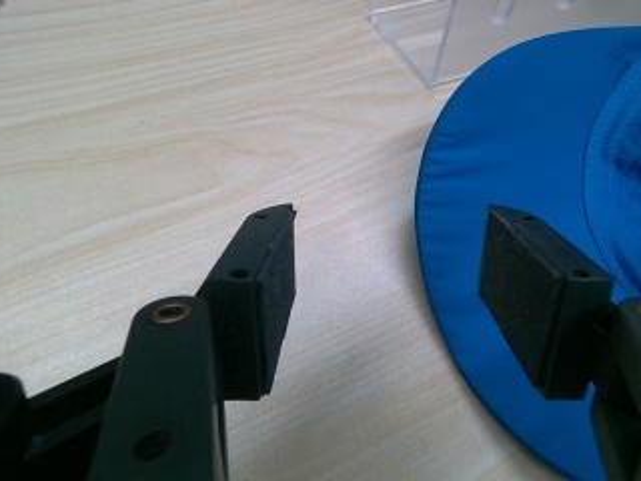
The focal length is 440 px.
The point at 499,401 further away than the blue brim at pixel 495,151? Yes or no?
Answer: No.
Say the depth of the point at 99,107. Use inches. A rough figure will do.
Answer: Estimated at 7 in.
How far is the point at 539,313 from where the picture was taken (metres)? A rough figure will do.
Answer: Approximately 0.08 m.
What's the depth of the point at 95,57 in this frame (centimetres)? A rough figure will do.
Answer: Close to 21 cm.
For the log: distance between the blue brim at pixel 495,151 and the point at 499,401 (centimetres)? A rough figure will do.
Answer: Roughly 8 cm.
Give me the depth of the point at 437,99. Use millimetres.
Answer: I'd say 198 mm.
